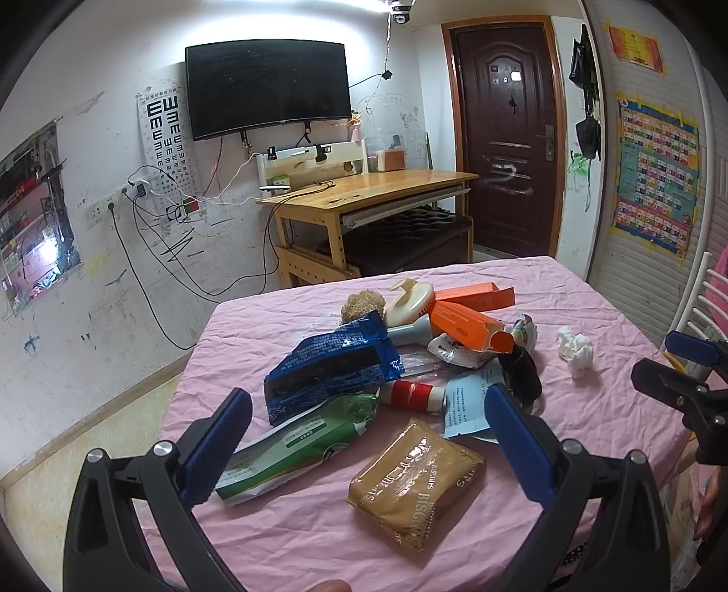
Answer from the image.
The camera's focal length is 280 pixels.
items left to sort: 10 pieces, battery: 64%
Query: How far into the scene is the blue bag seen at 332,364, counting from the camera, in centimeters? Just the number.
Result: 22.5
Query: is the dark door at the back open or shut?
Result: The dark door is shut.
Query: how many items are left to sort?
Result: There are 10 pieces left to sort.
Query: Tell me the distance from the viewpoint to the green packet seen at 296,446. Measure in centimeters. Just the number.
Result: 19.2
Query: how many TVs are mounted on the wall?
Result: Just one.
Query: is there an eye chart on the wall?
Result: Yes, left of the TV.
